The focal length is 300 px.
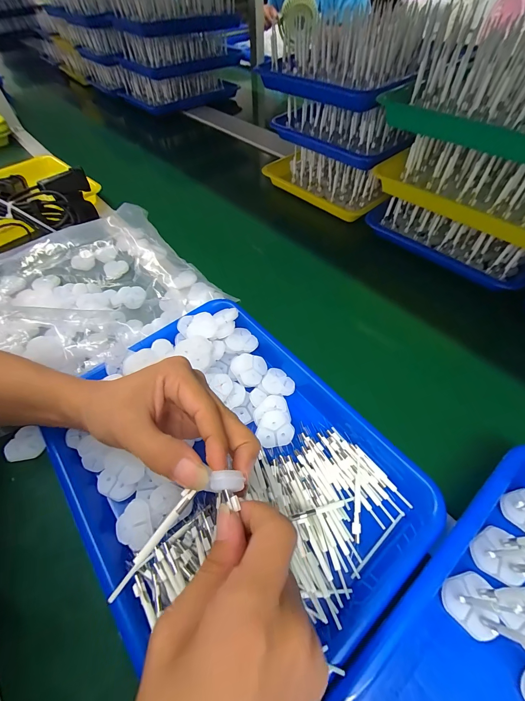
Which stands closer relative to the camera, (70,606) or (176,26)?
(70,606)

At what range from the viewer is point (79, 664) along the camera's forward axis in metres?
0.218

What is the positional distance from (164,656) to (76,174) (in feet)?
2.139

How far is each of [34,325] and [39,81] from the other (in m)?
1.954

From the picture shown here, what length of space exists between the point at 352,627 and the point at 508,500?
171 mm

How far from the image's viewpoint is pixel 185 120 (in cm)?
87.5

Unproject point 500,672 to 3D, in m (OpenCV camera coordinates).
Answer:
(0.164, 0.221, 0.203)

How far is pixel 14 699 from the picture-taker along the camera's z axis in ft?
0.709

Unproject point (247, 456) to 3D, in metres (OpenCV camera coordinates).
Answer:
(-0.010, 0.068, 0.189)

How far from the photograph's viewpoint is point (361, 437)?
0.294 m

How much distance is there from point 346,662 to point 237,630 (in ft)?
0.439

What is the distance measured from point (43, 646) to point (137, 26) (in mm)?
1247

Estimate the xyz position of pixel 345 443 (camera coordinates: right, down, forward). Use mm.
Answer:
(83, 93, 294)

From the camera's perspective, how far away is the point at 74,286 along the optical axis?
42.6cm

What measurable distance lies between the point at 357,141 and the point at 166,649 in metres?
0.637

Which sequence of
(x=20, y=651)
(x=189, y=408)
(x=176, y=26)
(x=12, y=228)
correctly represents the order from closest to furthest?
1. (x=189, y=408)
2. (x=20, y=651)
3. (x=12, y=228)
4. (x=176, y=26)

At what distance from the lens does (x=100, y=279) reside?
0.437 m

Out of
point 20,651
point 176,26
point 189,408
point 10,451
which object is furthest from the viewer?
point 176,26

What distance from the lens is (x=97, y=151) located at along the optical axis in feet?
3.579

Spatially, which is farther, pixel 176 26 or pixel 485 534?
pixel 176 26

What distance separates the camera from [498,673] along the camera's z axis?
0.665 ft

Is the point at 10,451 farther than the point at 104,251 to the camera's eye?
No

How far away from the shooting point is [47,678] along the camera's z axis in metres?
0.217
